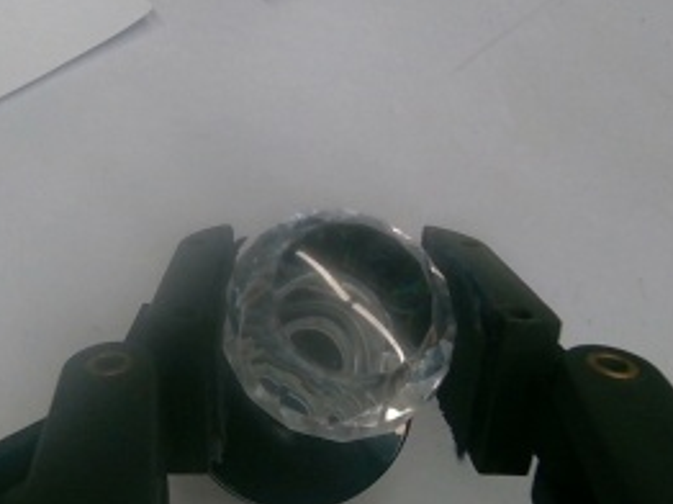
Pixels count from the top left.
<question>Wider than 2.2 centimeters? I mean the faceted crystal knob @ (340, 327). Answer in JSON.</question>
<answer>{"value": true}</answer>
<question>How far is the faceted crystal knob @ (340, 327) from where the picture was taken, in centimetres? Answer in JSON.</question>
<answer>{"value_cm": 8.9}</answer>
